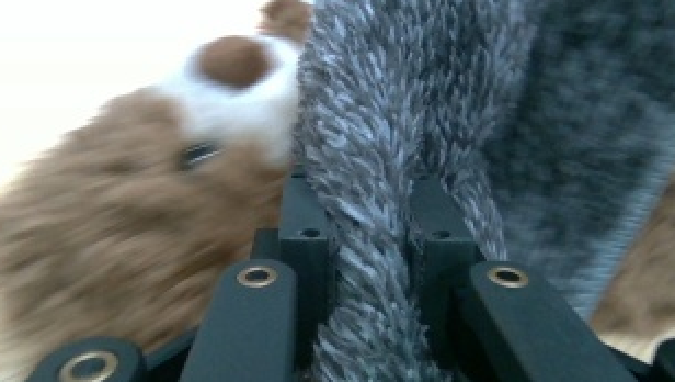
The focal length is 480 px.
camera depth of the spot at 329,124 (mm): 97
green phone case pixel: no green phone case visible
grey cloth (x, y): 476,93
